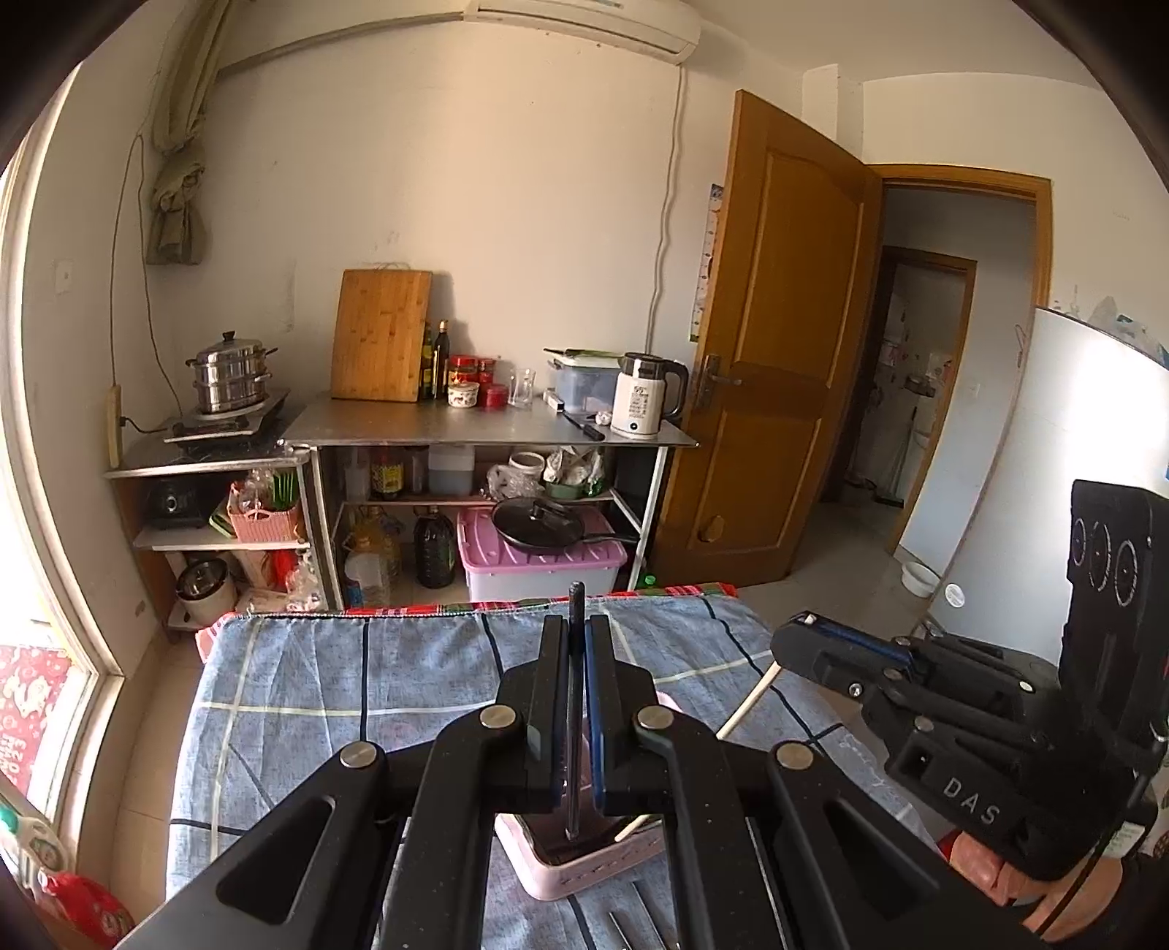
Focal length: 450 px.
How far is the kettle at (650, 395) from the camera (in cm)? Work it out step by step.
True span ≈ 24.1 cm
Endpoints: (645, 438), (655, 356)
Span in the image = √((655 − 645)² + (438 − 356)²) = 83 px
Distance = focal length × true span / span in the image = 450 × 24.1 / 83 = 130.7 cm
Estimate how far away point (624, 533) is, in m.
1.566
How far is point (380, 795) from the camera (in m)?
0.063
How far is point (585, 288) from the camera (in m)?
1.465
